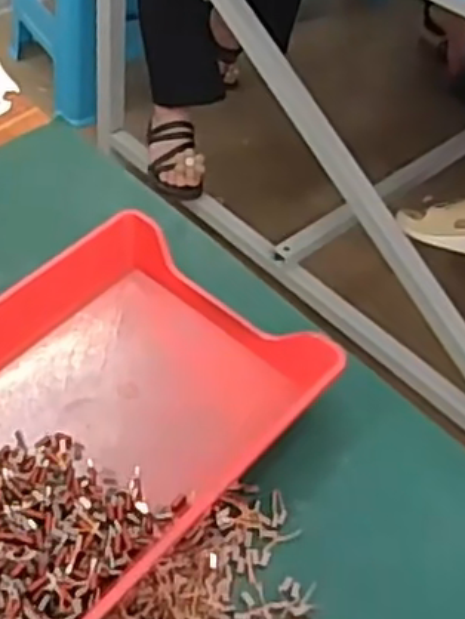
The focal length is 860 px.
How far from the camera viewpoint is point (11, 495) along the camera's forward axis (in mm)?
449

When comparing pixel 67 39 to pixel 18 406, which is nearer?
pixel 18 406

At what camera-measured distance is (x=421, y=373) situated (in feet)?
4.400

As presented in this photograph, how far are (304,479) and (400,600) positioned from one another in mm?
72

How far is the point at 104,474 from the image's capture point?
1.543 feet

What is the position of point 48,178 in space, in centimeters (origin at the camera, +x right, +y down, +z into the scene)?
(-13.8, -9.7, 63.2)

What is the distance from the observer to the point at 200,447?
490mm

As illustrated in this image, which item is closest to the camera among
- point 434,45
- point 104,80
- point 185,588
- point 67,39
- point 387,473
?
point 185,588

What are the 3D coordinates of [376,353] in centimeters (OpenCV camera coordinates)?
(21.7, 6.2, 138.1)

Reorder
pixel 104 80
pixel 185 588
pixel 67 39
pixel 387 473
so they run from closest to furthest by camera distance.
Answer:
pixel 185 588, pixel 387 473, pixel 104 80, pixel 67 39

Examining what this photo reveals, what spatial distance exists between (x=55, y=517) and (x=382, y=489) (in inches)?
6.74

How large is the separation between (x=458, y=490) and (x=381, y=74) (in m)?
1.902

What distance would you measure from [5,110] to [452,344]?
0.795 m

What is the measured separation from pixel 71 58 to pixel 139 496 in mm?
1495

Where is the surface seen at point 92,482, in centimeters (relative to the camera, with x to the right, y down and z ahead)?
(-7.4, 8.9, 46.5)

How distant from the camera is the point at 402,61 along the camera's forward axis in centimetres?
220.5

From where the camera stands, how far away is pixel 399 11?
2226 millimetres

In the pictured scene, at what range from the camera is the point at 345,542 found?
46.6 cm

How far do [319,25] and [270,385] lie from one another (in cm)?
205.1

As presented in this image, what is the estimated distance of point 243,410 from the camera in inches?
19.90

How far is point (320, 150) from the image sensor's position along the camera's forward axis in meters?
1.269

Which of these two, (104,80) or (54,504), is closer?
(54,504)

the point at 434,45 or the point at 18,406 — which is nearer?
the point at 18,406
